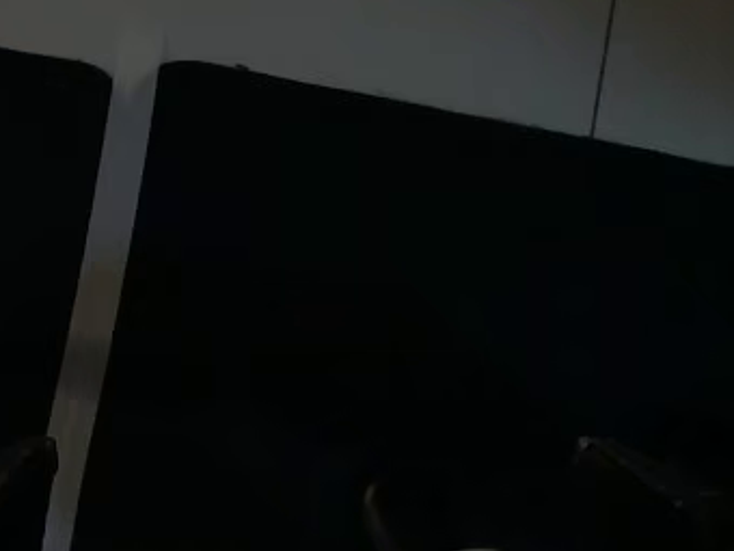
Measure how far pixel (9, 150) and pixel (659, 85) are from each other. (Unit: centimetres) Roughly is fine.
Approximately 45 centimetres
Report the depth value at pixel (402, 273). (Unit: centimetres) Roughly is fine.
Approximately 60 centimetres
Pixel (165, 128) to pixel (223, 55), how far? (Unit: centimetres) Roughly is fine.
Approximately 7 centimetres
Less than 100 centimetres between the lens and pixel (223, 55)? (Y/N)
Y
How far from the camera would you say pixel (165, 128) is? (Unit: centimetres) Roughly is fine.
Approximately 59 centimetres
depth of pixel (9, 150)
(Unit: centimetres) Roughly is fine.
Approximately 56 centimetres
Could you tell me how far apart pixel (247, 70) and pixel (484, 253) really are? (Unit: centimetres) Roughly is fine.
Approximately 20 centimetres
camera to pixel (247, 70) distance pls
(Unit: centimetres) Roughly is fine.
Approximately 60 centimetres
